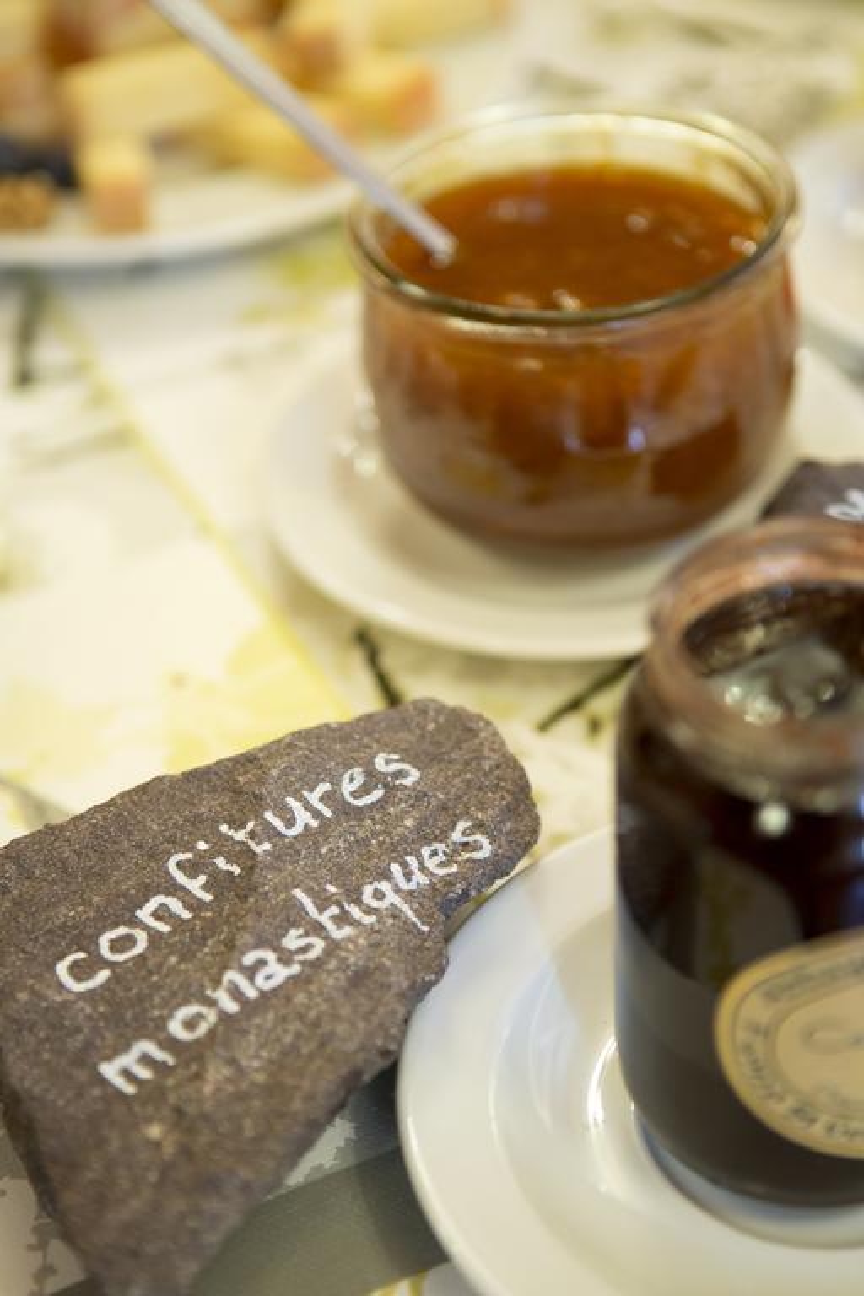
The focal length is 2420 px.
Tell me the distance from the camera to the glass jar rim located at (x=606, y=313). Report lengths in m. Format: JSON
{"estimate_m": 0.484}
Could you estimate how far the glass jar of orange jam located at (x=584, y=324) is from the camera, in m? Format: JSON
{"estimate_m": 0.485}
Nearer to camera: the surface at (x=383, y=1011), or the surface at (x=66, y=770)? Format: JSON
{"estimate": "surface at (x=383, y=1011)"}
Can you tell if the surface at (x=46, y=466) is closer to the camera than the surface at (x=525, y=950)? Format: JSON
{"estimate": false}
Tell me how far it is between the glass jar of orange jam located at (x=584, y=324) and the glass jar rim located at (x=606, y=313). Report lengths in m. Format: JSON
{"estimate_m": 0.005}
